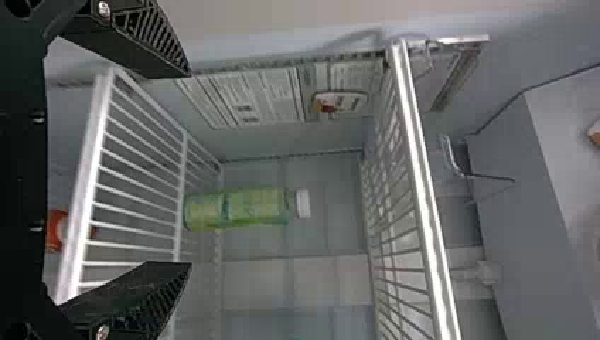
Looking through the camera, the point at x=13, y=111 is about 2.8 inches away.
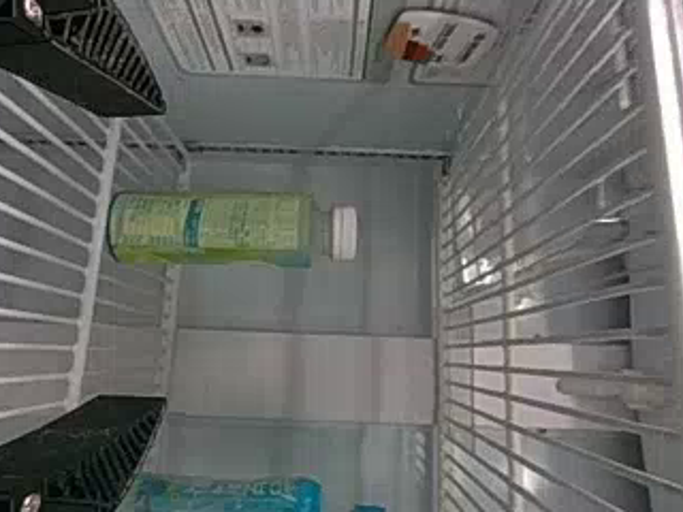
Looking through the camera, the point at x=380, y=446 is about 18.3 inches away.
